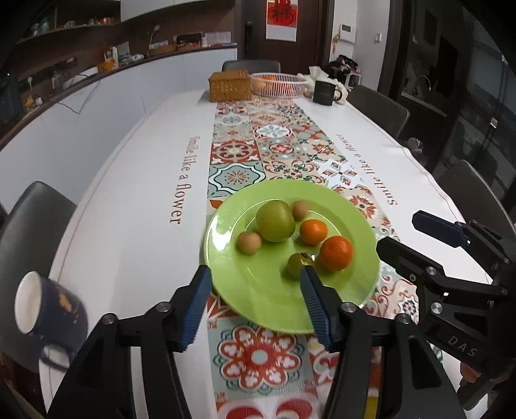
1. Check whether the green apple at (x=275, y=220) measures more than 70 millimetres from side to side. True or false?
False
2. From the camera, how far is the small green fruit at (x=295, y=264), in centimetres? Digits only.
20.3
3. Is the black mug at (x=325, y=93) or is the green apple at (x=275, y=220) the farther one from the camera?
black mug
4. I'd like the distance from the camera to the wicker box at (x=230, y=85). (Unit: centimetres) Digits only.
60.2
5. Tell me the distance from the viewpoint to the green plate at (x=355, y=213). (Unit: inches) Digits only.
10.2
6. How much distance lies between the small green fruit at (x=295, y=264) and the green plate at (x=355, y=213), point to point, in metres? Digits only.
0.129
